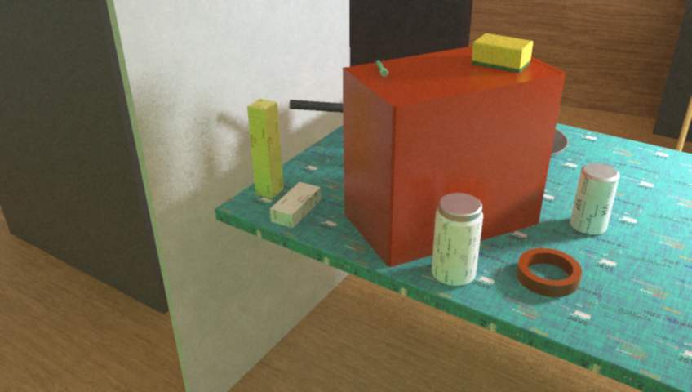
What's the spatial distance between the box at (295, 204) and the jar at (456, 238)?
roughly 354 mm
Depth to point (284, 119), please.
roughly 1697 mm
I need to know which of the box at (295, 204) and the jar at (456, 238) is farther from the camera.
the box
